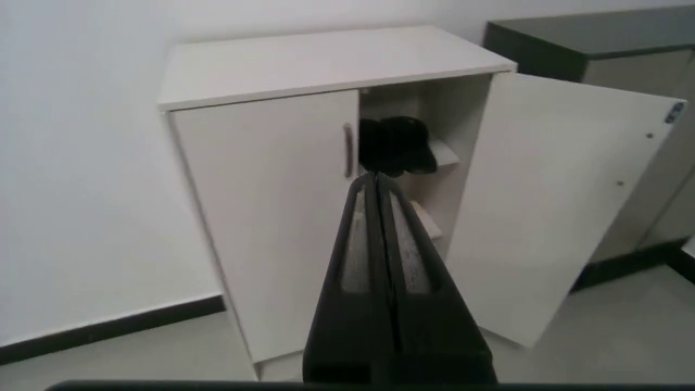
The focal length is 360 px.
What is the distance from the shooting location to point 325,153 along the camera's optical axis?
21.82 inches

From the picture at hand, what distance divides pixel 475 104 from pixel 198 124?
0.481m

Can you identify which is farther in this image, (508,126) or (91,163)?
(91,163)

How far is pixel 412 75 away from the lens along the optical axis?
51.4 centimetres

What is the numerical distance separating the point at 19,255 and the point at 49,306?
18.8cm

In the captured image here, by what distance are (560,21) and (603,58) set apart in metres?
0.231

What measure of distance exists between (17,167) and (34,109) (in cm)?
13.8

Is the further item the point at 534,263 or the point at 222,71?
the point at 534,263

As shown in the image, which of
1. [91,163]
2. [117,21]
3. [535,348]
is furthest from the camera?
[535,348]

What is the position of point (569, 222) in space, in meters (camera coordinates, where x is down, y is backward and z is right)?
(0.040, -0.682, 0.431)

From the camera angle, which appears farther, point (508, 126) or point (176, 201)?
point (176, 201)

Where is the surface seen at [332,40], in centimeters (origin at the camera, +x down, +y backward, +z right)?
(-30.1, -66.5, -2.5)

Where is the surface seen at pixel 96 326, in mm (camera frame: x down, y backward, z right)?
(352, -1000, -706)

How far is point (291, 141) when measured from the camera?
1.711 ft

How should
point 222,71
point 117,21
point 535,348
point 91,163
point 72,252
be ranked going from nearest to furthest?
point 222,71
point 117,21
point 91,163
point 72,252
point 535,348

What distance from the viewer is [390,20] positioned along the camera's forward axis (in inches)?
29.64

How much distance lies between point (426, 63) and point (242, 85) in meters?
0.278

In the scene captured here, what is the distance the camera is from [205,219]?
0.551 metres

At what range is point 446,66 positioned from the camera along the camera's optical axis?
1.775ft

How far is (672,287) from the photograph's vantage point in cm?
124.8

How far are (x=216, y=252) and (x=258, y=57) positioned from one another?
0.332 m

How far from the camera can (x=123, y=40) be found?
0.635m

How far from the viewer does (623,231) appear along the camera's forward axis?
1.067 m
